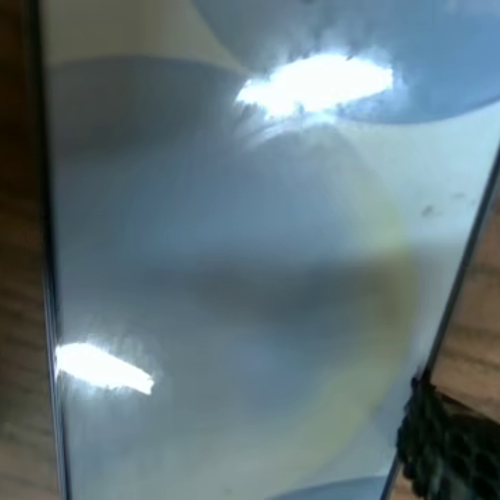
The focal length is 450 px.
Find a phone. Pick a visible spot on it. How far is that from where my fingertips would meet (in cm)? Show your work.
Where the fingertips would meet: at (193, 410), depth ≈ 9.5 cm
Phone: at (278, 132), depth ≈ 8.0 cm
Forward = object depth - fingertip depth = 8.0 - 9.5 = -1.5 cm
Right of the fingertips ≈ 1.5 cm
Down from the fingertips ≈ -5.5 cm
Distance = sqrt(forward^2 + right^2 + down^2) = sqrt((-1.5)^2 + 1.5^2 + (-5.5)^2) = 5.9 cm
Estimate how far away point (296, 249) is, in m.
0.089
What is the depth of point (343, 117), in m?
0.079
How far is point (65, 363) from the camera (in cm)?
9.5
